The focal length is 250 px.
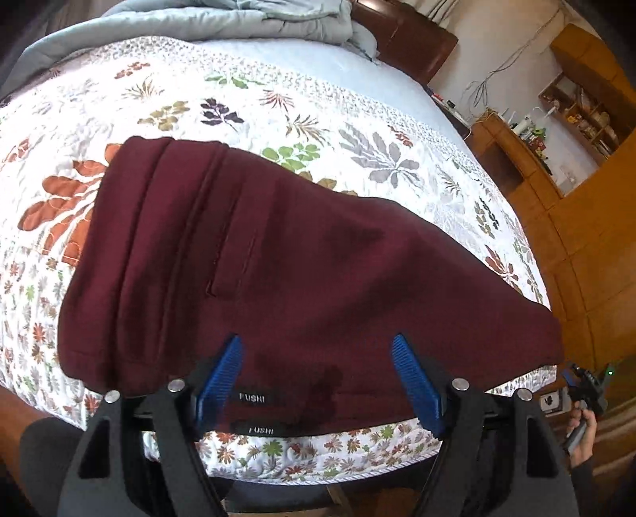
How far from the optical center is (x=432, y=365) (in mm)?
84

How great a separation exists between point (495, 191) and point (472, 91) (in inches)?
69.85

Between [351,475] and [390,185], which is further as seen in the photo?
[390,185]

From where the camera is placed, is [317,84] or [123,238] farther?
[317,84]

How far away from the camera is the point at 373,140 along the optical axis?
1.322ft

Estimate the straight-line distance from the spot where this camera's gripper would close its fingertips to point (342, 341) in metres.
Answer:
0.048

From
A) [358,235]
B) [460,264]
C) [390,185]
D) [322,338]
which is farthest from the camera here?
[390,185]

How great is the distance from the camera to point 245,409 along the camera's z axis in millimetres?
120

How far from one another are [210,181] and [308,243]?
0.273ft

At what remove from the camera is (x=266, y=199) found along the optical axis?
0.166 meters

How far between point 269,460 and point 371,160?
0.399 meters

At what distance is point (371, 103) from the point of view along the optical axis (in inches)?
21.29

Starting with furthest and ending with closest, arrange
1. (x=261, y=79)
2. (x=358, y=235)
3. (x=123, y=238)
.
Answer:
(x=261, y=79), (x=358, y=235), (x=123, y=238)

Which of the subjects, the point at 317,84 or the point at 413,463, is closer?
the point at 413,463

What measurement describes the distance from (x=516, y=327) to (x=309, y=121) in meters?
0.499

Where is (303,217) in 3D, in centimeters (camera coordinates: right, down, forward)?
(-1.0, -4.0, 18.1)

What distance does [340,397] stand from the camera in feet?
0.501

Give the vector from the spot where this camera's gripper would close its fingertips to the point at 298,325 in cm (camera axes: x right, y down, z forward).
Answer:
(-1.3, 0.2, 3.1)

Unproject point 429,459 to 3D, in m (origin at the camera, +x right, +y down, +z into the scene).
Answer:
(0.126, 0.212, 0.191)

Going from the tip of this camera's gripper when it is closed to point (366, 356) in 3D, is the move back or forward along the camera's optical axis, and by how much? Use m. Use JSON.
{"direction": "forward", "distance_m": 0.045}

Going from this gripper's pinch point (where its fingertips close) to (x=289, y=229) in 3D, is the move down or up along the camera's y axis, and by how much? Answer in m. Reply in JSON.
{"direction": "up", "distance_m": 0.065}

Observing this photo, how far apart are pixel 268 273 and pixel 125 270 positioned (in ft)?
0.302

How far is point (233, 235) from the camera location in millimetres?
148

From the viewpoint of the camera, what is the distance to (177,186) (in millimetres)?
127

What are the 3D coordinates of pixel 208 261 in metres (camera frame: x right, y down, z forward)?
(-0.065, -0.006, 0.136)

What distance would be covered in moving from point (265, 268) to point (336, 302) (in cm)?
5.8

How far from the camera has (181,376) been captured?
0.354 ft
